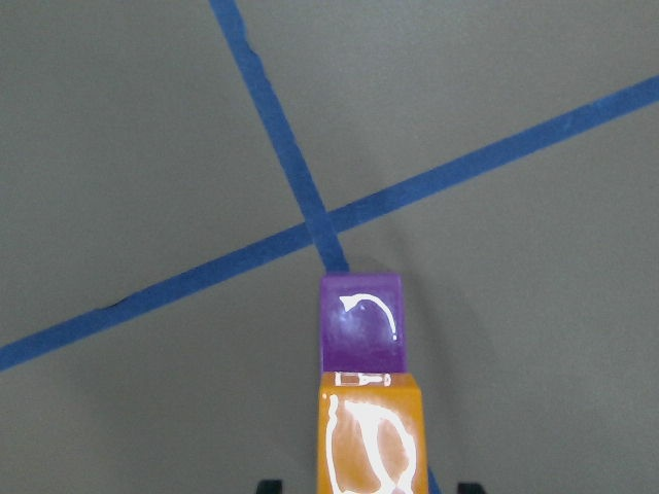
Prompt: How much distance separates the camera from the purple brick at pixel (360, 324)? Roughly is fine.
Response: 176 mm

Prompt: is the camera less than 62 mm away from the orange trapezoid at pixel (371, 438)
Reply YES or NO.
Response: NO

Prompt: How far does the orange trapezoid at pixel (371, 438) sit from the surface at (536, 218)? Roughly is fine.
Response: 115 mm

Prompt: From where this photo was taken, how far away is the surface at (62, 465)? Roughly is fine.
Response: 211 mm

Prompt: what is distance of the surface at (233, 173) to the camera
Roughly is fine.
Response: 204 mm

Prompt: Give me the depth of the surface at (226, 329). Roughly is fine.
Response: 206 mm

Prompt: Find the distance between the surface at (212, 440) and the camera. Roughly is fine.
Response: 207 mm

